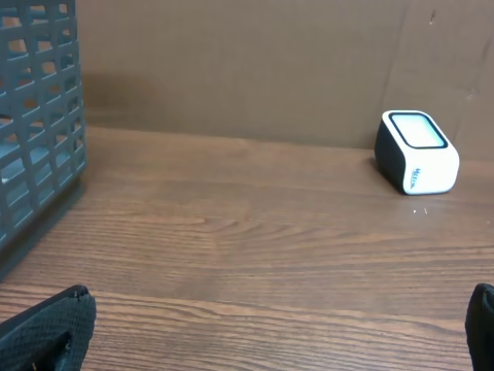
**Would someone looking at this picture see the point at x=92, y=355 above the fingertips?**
No.

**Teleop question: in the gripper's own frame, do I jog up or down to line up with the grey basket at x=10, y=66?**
The gripper should go up.

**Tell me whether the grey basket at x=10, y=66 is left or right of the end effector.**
Should be left.

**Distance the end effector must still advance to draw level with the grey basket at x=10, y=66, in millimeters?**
Around 200 millimeters forward.

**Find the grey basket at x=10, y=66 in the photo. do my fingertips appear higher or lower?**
The fingertips are lower in the photo.

